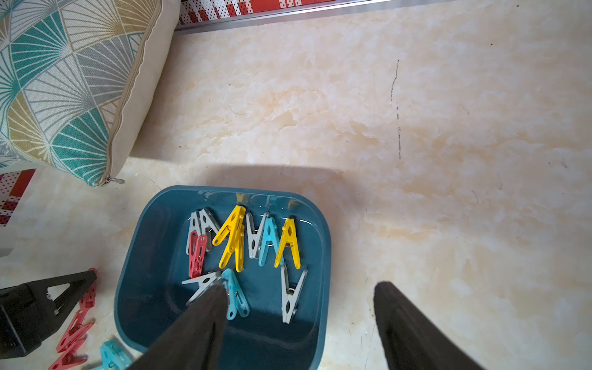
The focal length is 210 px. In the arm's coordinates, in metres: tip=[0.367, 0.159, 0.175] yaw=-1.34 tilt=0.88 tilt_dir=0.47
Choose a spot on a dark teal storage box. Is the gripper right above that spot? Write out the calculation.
Dark teal storage box: at (138, 288)
Spot straight below the gripper: (327, 288)
Error right in the image ~ -0.234 m
Error up in the image ~ -0.009 m
Image right, in the arm's axes = (cos(yaw), sin(yaw)) = (cos(-1.34), sin(-1.34)) = (0.229, -0.973)
Image up, in the arm's axes = (-sin(yaw), cos(yaw)) = (0.973, 0.229)
Move = error right * image right + error up * image up = -0.234 * (0.229, -0.973) + (-0.009) * (0.973, 0.229) = (-0.062, 0.226) m
Goal = tip + move = (0.367, 0.159) + (-0.062, 0.226) = (0.305, 0.385) m
Length of the move = sqrt((-0.062)**2 + 0.226**2) = 0.234 m
Lined up (within 0.02 m)? 0.234 >= 0.02, so no
